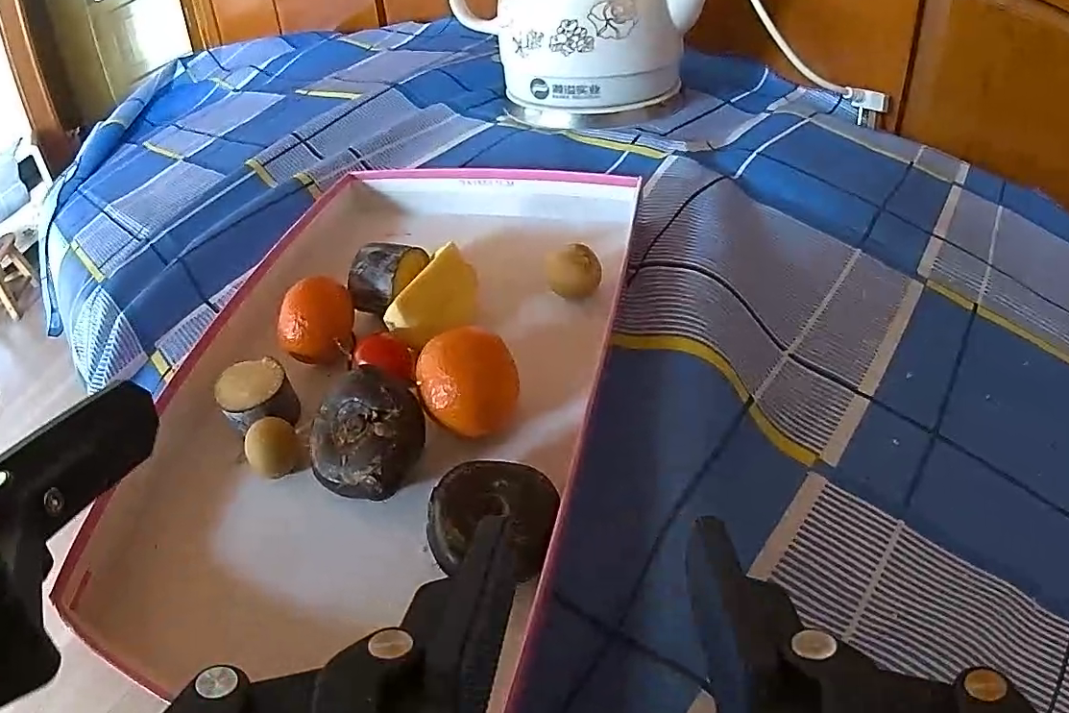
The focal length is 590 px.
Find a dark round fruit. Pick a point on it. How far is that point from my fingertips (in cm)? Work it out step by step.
Where the fingertips would meet: at (605, 537), depth: about 12.9 cm
Dark round fruit: at (471, 494), depth: about 18.1 cm
Forward = object depth - fingertip depth = 18.1 - 12.9 = 5.2 cm
Right of the fingertips: about -4.2 cm
Down from the fingertips: about 0.1 cm
Distance = sqrt(forward^2 + right^2 + down^2) = sqrt(5.2^2 + (-4.2)^2 + 0.1^2) = 6.7 cm
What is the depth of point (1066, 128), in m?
0.355
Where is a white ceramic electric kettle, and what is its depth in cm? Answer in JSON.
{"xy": [594, 17], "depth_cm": 36.4}
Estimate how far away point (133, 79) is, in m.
2.605
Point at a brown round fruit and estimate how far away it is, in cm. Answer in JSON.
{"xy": [572, 269], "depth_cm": 26.8}
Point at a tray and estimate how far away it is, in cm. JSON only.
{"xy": [199, 564], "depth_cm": 18.5}
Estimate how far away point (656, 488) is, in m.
0.195
